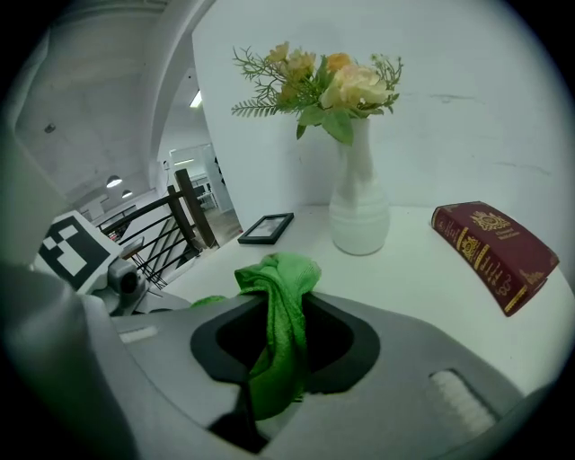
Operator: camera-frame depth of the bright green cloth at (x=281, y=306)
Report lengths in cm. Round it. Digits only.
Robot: 9
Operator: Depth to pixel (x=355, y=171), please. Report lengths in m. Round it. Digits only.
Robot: 0.16
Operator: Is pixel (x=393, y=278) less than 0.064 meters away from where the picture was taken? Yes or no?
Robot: no
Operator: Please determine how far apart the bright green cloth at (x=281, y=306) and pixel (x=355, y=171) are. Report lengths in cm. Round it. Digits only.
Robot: 17
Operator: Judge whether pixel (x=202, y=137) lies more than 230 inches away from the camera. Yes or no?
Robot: no
